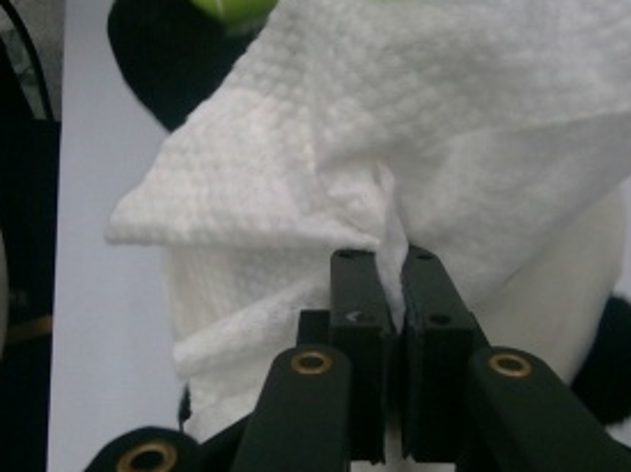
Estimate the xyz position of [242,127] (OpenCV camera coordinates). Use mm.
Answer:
(-14, -21, 96)

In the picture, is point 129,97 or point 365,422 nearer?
point 365,422

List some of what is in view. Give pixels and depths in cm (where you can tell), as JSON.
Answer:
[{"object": "wipe", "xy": [441, 118], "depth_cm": 8.9}, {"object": "plush", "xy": [164, 49]}]

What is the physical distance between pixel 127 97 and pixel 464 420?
0.268m

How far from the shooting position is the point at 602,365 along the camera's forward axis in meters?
0.191

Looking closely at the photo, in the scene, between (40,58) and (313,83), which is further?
(40,58)

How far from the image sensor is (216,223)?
0.091 metres

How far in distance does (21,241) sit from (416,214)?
0.328 m

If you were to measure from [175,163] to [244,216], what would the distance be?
0.018 meters

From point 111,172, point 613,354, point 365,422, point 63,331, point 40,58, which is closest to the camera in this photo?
point 365,422

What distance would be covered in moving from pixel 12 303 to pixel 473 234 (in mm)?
326

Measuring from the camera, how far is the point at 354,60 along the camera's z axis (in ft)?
0.280

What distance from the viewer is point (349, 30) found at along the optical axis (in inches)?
3.35

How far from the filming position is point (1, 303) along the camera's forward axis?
1.001 feet

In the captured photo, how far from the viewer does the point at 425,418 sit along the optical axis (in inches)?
2.88

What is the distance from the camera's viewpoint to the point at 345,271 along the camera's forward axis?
0.290ft

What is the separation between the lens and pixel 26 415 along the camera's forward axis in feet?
0.964

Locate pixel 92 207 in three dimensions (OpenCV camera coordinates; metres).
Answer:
(-0.109, -0.014, 0.247)
